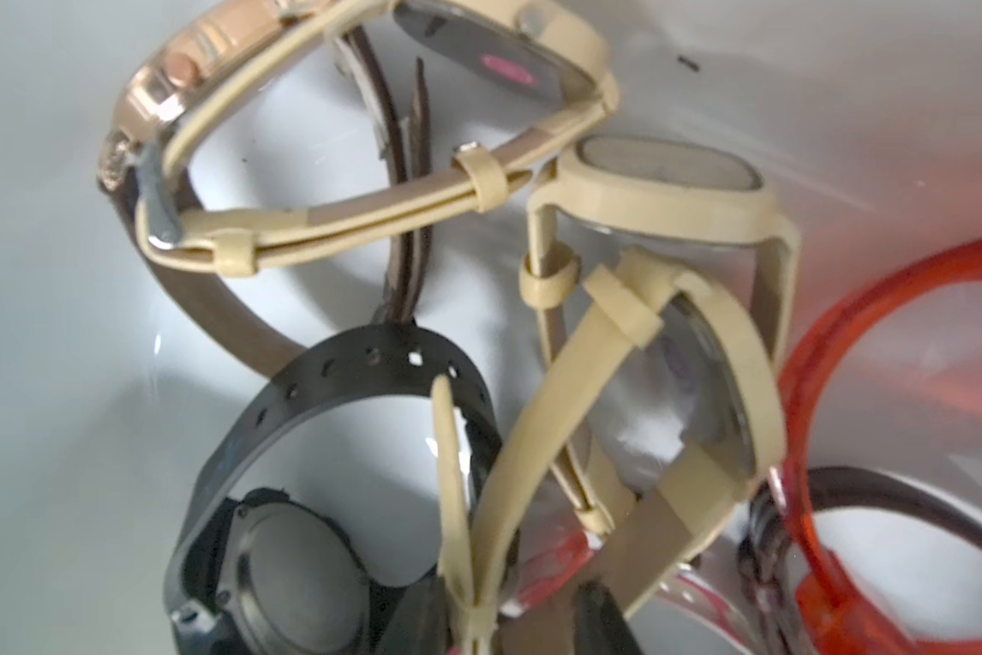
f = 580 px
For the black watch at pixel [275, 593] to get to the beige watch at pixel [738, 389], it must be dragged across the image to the right.
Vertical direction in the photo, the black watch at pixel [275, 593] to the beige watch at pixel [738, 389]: up.
